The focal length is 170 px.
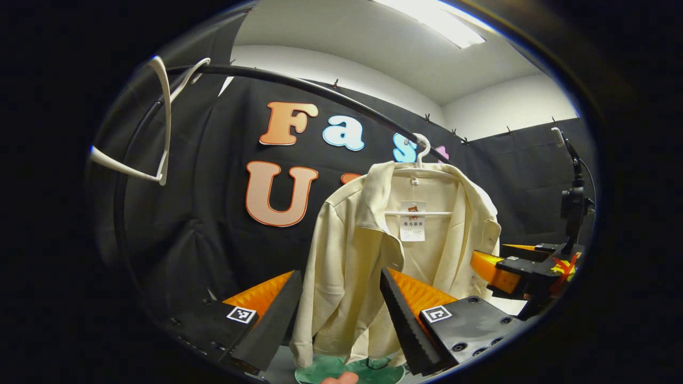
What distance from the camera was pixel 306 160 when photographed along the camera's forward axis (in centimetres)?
76.5

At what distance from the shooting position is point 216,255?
1.960 feet

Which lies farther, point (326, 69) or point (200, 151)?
point (326, 69)

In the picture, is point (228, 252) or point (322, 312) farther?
point (228, 252)

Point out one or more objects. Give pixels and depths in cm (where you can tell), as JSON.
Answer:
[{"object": "green hamper", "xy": [339, 368]}, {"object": "shirt", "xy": [368, 250], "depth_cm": 29.1}]

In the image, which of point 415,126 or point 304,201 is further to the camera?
point 415,126

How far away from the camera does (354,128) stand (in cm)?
86.2

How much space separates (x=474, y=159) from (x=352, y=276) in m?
1.38

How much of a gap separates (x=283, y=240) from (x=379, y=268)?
1.797 ft

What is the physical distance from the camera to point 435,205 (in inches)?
11.72

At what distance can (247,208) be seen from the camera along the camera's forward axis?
67.7 cm

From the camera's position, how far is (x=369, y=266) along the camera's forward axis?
28.5 cm

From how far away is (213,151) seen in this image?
2.094 feet

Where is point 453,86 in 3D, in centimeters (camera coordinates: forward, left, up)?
(159.7, -166.5, 180.5)

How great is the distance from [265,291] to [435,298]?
0.390ft

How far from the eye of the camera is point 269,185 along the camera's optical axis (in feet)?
2.32

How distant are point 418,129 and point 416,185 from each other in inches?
36.58

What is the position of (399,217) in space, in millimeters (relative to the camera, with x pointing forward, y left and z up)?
(307, -112, -51)
